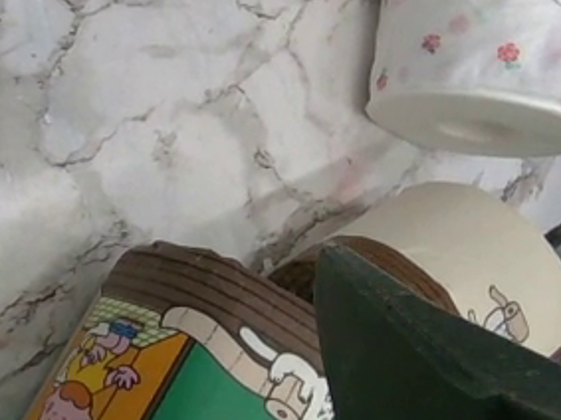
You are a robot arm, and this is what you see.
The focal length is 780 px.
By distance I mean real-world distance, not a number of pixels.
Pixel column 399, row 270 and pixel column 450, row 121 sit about 0.118 metres from each other.
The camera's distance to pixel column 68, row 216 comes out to 0.293 metres.
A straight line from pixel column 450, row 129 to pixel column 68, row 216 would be 0.221 metres long.
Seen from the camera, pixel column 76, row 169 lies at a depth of 0.295 metres.
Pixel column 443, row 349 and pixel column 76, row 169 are 0.220 metres apart.
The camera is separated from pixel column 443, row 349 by 0.102 metres.
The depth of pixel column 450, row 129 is 0.427 metres.
